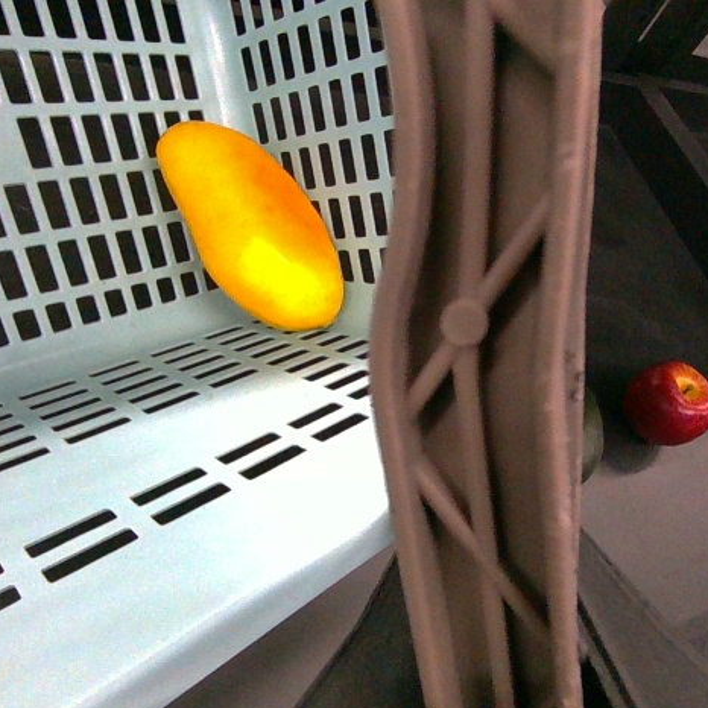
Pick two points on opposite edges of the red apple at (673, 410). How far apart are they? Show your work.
True size ≈ 7.5 cm
Opposite edges: (652, 368), (688, 441)
Size in the image = √((688 - 652)² + (441 - 368)²) = 81 px
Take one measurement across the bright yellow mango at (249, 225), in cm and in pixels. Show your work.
True size ≈ 5.9 cm
Opposite edges: (199, 249), (308, 198)
Size in the image = √((308 - 199)² + (249 - 198)²) = 120 px
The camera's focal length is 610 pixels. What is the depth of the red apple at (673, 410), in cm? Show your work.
Distance from the camera = focal length · true size / size in the image = 610 · 7.5 / 81 = 56.5 cm
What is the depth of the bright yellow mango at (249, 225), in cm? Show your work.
Distance from the camera = focal length · true size / size in the image = 610 · 5.9 / 120 = 30.0 cm
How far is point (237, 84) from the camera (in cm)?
30.4
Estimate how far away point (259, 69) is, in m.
0.299
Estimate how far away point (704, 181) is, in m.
0.797
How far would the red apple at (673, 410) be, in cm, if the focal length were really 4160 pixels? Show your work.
Distance from the camera = focal length · true size / size in the image = 4160 · 7.5 / 81 = 385.2 cm
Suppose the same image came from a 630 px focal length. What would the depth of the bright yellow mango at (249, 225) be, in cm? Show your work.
Distance from the camera = focal length · true size / size in the image = 630 · 5.9 / 120 = 31.0 cm
